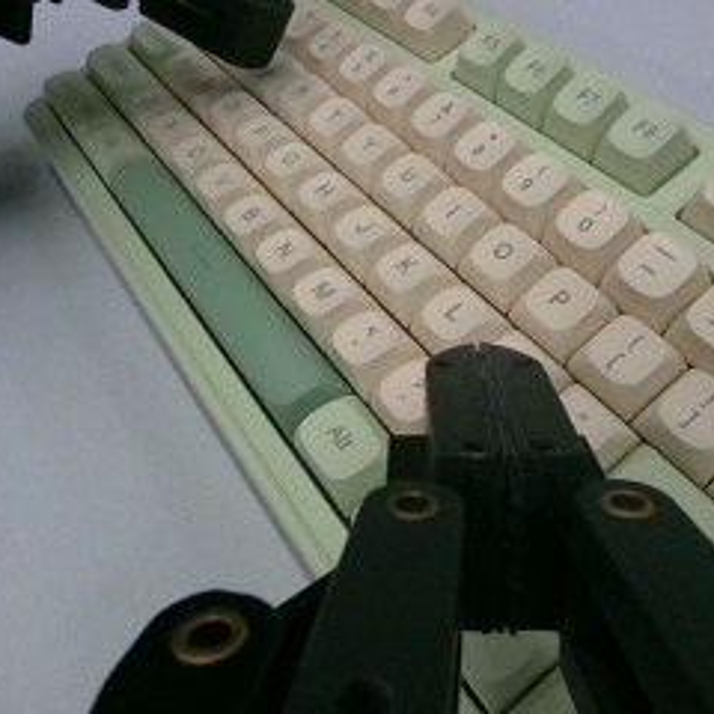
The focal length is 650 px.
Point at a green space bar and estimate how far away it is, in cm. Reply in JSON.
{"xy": [284, 367], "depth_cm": 15.1}
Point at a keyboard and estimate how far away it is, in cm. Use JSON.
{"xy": [388, 200], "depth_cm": 17.3}
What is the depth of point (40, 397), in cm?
19.6
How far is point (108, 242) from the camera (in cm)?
19.6
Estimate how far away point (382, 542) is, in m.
0.064
